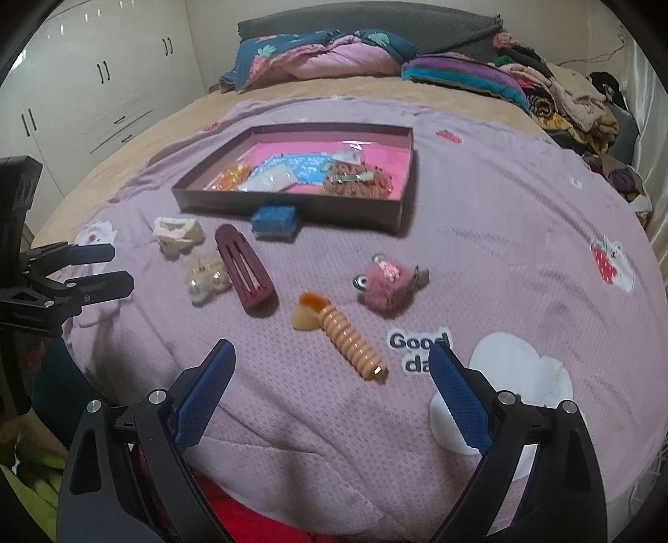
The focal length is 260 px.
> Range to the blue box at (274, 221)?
It's about 23.5 centimetres away.
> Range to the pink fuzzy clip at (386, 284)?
It's about 17.8 centimetres away.
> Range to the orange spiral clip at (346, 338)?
It's about 17.0 centimetres away.
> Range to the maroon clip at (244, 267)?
It's about 22.6 centimetres away.
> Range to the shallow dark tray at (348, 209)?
It's about 23.6 centimetres away.
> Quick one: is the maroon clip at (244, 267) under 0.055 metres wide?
Yes.
